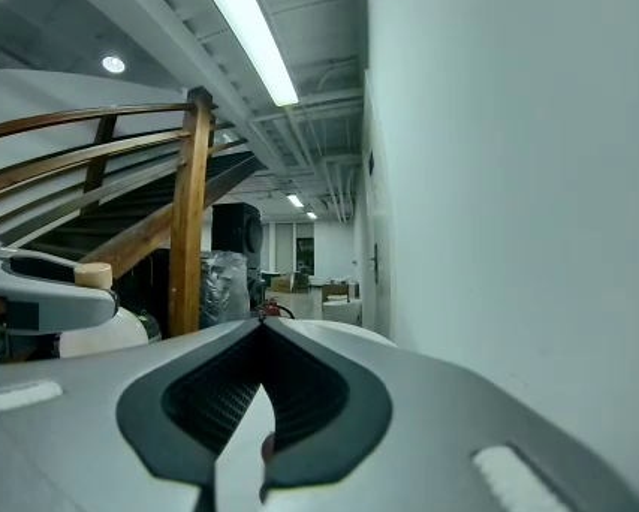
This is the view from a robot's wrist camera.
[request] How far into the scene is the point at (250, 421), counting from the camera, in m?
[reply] 0.398 m.
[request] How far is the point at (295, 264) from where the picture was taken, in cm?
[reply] 446.1 cm.
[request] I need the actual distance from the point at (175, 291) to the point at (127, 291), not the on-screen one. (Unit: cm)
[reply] 48.9 cm.
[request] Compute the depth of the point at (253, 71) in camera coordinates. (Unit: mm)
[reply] 1382 mm.
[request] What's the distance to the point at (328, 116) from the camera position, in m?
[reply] 1.777 m.
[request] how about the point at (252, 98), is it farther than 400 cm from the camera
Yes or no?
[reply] No.
